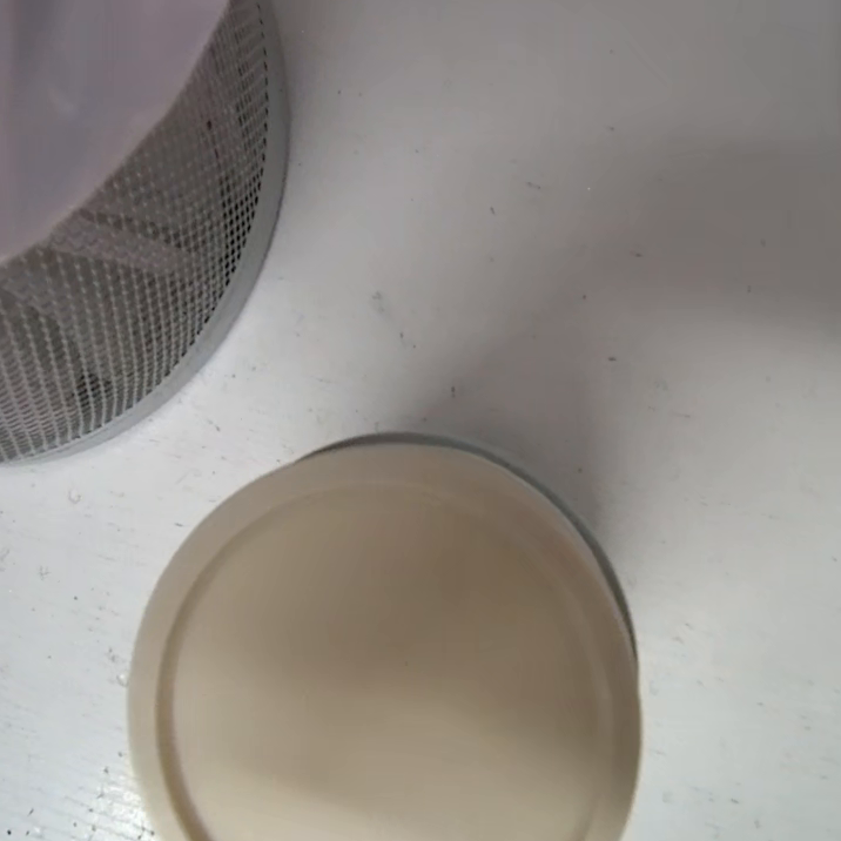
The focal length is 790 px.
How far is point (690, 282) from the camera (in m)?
0.220
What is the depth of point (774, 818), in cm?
23.1
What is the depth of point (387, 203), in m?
0.227
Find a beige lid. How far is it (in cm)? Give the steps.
Position in the image: (383, 707)
Edge pixels: (129, 728), (638, 698)
Span in pixels = √((638 - 129)² + (728 - 698)²) = 510 px
True span ≈ 7.9 cm
Distance = focal length · true span / span in pixels = 790 · 7.9 / 510 = 12.2 cm
